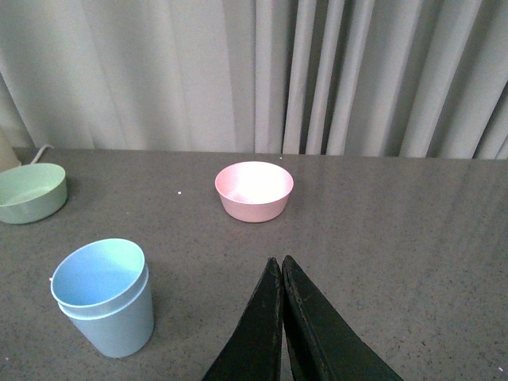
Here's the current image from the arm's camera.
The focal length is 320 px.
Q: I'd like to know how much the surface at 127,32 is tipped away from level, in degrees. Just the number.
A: 85
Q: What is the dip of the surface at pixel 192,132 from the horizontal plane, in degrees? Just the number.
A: 85
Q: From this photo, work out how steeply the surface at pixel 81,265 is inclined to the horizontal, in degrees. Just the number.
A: 79
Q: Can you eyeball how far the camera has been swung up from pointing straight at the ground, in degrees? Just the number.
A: 57
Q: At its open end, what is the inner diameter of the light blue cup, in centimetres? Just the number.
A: 7.1
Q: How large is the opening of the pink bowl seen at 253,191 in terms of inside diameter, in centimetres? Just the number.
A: 11.4
